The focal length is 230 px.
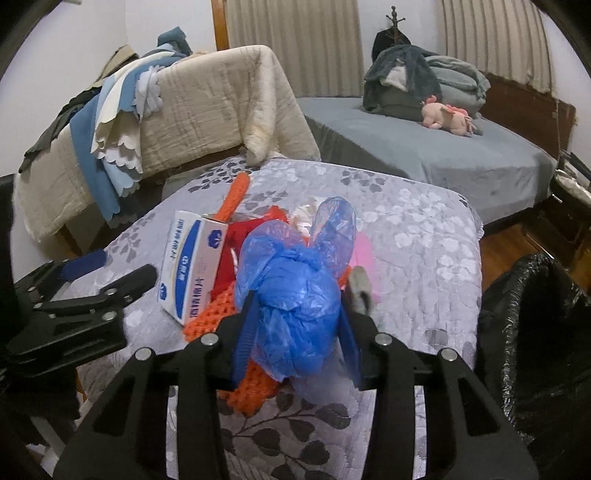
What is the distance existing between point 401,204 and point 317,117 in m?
1.041

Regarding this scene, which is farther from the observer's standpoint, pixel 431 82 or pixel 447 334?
pixel 431 82

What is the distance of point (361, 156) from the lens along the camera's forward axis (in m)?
0.771

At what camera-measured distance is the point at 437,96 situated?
907 mm

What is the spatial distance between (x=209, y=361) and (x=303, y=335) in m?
0.046

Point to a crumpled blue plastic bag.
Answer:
(296,292)

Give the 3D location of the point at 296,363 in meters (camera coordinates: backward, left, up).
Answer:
(-0.097, 0.000, -0.058)

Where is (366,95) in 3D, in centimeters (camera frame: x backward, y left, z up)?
(-121.7, -45.7, 96.6)

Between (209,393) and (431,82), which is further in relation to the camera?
(431,82)

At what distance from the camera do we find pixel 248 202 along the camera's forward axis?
375 millimetres

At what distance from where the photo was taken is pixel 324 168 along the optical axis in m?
0.436

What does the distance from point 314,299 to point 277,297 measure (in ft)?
0.060

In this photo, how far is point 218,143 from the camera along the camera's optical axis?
1.726 feet

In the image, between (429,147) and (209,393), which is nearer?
(209,393)

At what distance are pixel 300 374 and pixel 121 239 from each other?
41.9cm

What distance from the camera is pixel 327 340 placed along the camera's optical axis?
0.330 feet

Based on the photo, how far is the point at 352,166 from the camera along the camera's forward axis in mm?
864

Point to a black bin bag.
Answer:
[536,332]

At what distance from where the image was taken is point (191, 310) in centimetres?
18.6
